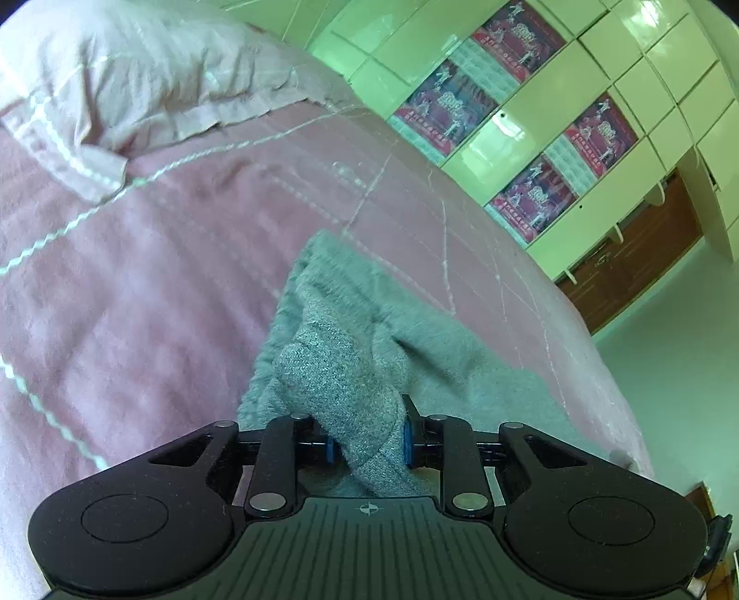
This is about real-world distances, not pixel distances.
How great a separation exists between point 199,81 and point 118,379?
35.2cm

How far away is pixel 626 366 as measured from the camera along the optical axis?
95.20 inches

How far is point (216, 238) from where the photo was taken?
0.185 m

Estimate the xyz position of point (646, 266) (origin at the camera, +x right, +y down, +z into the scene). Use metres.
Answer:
(2.445, -0.481, 2.316)

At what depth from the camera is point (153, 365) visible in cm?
11.1

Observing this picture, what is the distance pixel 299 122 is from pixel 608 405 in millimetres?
920

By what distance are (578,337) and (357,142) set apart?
887 millimetres

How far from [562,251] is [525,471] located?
226.8cm

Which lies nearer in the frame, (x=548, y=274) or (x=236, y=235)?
(x=236, y=235)

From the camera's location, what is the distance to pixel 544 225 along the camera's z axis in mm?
1857

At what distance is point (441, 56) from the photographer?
1.359 meters

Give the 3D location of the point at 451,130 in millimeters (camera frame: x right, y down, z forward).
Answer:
(431, -1007, 1605)

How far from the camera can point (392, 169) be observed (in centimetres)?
58.8

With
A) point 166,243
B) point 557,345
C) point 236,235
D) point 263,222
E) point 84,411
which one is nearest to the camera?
point 84,411

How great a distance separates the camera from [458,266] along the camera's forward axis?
0.487m

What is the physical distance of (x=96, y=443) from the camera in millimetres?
78

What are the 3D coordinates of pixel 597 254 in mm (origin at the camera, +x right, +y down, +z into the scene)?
(1826, -530, 2317)

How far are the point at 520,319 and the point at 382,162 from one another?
0.365m

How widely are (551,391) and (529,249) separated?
1.766m

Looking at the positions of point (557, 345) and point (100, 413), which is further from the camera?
point (557, 345)

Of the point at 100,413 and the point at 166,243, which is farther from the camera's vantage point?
the point at 166,243

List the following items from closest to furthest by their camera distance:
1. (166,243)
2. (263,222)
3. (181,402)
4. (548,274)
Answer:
(181,402)
(166,243)
(263,222)
(548,274)

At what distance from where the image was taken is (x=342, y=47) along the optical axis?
4.502 ft
